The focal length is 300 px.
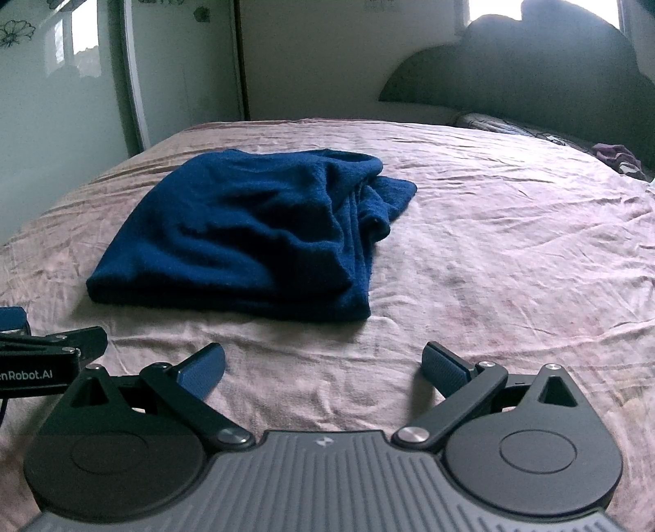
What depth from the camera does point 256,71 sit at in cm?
140.7

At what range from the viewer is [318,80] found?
1.378m

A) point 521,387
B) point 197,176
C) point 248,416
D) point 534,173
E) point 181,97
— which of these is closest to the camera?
point 521,387

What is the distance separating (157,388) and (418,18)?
1.678 meters

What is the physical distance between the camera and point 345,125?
65.1 cm

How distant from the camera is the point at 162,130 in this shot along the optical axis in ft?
3.290

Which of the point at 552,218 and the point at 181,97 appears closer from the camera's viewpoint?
the point at 552,218

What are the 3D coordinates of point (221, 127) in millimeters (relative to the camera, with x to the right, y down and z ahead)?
(-287, -399, 733)

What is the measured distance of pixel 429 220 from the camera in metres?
0.272

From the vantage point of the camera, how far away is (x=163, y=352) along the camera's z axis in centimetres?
15.8

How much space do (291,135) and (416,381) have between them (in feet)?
1.866

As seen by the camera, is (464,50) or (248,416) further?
(464,50)

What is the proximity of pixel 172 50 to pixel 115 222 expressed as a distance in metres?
1.112

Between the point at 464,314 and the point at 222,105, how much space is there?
1603mm

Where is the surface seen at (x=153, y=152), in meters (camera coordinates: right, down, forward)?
(-0.404, -0.283, 0.592)

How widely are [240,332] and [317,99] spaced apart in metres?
1.595

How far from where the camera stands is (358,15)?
111.3 cm

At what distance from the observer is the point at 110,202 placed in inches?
14.06

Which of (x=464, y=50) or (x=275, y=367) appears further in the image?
(x=464, y=50)

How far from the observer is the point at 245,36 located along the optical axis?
127.9 cm

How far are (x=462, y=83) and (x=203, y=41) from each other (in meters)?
1.267

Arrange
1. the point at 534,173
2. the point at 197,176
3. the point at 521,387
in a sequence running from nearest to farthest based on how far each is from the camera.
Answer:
the point at 521,387 → the point at 197,176 → the point at 534,173

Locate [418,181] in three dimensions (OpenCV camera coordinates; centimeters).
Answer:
(11.4, -11.4, 35.5)
